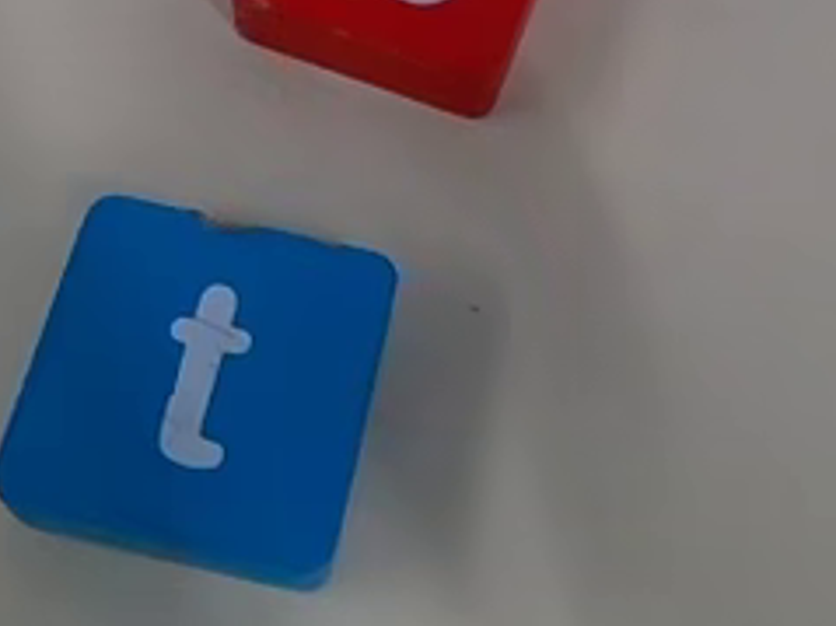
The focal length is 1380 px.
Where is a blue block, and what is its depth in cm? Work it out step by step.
Location: (204, 368)
Endpoints: (36, 350), (363, 426)
Apparent size = √((363 − 36)² + (426 − 350)²) = 336 px
Real size ≈ 3.2 cm
Depth = focal length × real size / apparent size = 1380 × 3.2 / 336 = 13.1 cm
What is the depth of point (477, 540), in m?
0.139
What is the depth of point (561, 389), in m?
0.147
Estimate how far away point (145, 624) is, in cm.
13.4
